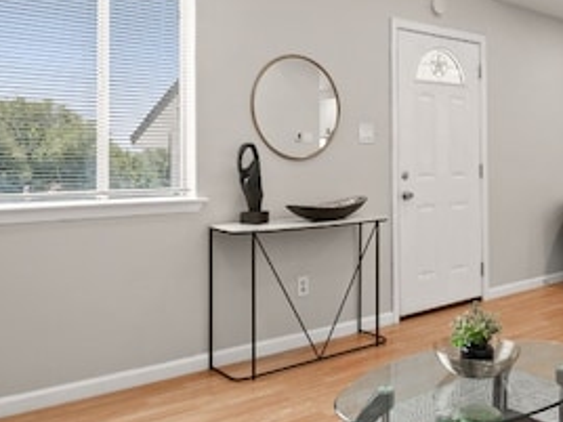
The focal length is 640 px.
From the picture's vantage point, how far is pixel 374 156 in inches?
168

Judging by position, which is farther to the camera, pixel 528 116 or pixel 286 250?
pixel 528 116

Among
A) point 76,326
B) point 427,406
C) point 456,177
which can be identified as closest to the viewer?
point 427,406

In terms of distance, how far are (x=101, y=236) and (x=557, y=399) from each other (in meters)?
2.28

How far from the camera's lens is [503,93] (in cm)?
498

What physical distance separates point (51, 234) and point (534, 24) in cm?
417

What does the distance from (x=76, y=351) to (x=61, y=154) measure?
96cm

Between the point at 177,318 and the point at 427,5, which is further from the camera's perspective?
the point at 427,5

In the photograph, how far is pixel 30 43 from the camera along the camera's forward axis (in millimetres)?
3199

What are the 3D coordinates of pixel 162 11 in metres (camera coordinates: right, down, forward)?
(-0.63, -1.10, 3.52)

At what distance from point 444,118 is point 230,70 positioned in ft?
5.88

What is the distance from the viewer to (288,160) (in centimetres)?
390

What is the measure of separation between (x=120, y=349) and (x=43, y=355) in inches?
14.2

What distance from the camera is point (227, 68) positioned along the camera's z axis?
363 cm

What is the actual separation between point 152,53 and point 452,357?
7.55 feet

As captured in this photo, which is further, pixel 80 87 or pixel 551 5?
pixel 551 5

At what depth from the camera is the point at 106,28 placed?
3.38 m

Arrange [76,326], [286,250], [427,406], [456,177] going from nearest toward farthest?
1. [427,406]
2. [76,326]
3. [286,250]
4. [456,177]

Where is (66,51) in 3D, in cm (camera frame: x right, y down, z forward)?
(-105, -80, 329)

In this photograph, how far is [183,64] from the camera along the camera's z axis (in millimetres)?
3583

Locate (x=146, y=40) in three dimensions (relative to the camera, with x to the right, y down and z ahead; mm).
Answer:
(-706, -921, 3490)

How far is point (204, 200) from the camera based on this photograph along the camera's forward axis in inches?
141

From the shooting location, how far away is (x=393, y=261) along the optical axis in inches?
173
